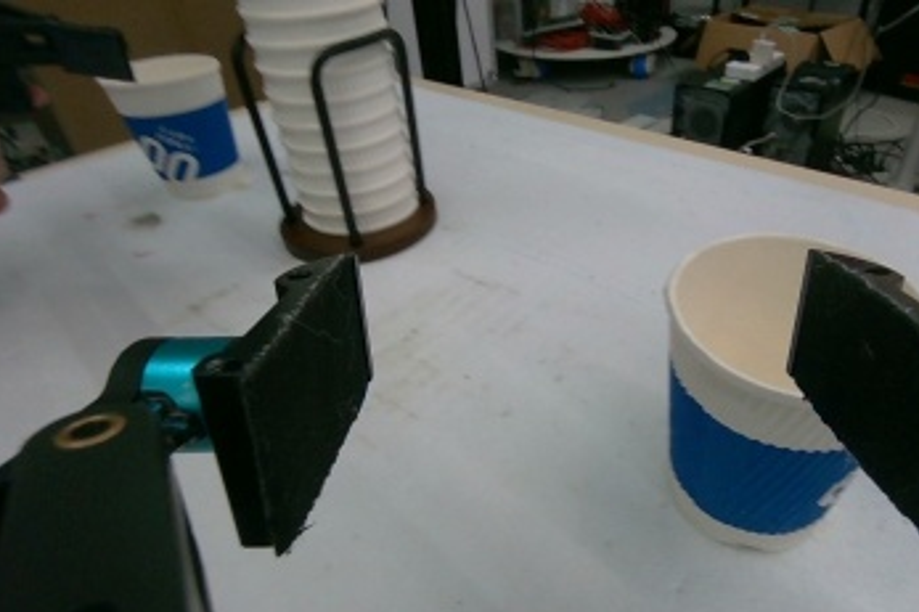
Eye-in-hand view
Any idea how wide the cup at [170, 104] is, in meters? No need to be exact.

~0.07 meters

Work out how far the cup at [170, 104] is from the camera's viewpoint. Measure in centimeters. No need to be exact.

~40 centimeters

